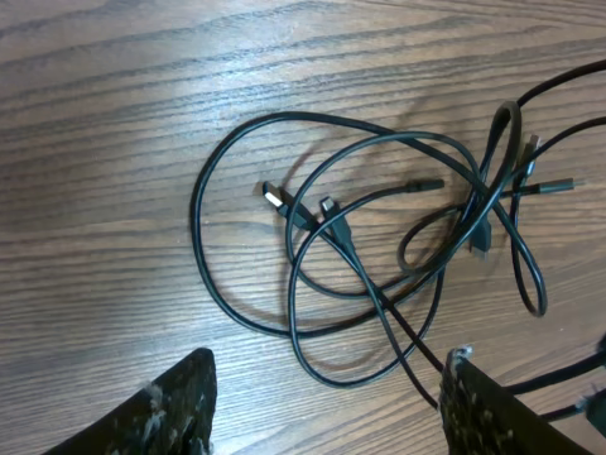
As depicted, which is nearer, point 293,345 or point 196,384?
point 196,384

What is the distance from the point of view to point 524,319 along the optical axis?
354mm

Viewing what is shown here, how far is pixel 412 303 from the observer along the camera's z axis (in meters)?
0.310

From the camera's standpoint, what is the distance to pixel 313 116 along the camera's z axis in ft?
0.812

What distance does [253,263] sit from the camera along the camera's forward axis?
26.3 centimetres

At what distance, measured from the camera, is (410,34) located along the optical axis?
0.835 feet

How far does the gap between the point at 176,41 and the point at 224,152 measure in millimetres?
61

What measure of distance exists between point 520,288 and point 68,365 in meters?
0.336

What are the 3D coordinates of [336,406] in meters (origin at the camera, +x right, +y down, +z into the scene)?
(0.026, 0.138, 0.314)

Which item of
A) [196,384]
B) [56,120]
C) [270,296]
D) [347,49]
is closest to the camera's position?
[196,384]

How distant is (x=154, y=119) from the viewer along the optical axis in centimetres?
22.6

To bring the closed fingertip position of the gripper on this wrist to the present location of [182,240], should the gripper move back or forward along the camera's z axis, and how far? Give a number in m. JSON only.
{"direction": "forward", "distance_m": 0.152}

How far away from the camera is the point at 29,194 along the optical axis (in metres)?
0.218

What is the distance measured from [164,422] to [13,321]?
21.1cm

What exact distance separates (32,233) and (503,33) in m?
0.315

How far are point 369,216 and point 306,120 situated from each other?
78mm

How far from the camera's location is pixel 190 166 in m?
0.237

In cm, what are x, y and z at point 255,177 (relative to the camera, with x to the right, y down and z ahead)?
(-2.8, -3.0, 25.0)

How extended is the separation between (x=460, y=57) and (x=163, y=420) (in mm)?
279

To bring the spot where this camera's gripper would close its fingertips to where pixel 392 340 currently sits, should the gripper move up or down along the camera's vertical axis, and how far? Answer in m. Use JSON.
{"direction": "down", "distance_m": 0.051}

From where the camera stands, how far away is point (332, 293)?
28.4cm

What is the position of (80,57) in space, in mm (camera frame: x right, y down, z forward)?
(-109, -83, 209)

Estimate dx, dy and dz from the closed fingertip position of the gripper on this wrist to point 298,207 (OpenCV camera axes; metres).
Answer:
(-0.009, -0.046, 0.164)

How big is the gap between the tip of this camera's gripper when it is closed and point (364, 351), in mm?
226

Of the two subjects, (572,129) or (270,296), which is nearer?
(270,296)

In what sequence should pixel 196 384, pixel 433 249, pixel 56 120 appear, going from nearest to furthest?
pixel 196 384, pixel 56 120, pixel 433 249

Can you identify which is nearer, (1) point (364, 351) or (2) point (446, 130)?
(2) point (446, 130)
